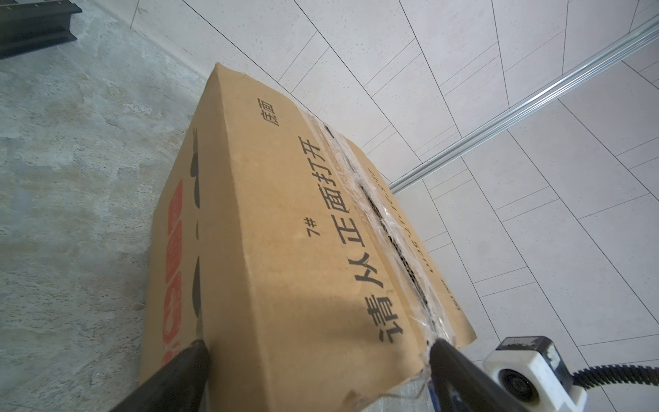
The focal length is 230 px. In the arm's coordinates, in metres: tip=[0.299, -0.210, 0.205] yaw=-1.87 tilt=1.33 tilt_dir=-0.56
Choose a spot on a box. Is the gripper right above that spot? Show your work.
Box: at (293, 271)
Spot straight below the gripper: (317, 352)
Offset right in the picture ≈ -0.018 m
Offset up in the picture ≈ 0.027 m
Picture right, in the arm's axes = (cos(yaw), sin(yaw)) = (cos(-1.87), sin(-1.87)) = (-0.295, -0.956)
Picture up, in the arm's axes = (-sin(yaw), cos(yaw)) = (0.956, -0.295)
Move = offset right · picture right + offset up · picture up = -0.018 · (-0.295, -0.956) + 0.027 · (0.956, -0.295) = (0.031, 0.009) m
Goal = tip + move = (0.299, -0.210) + (0.031, 0.009) = (0.330, -0.201) m
Distance to move = √(0.031² + 0.009²) = 0.032 m
Lined up (within 0.02 m)? 0.032 ≥ 0.02, so no
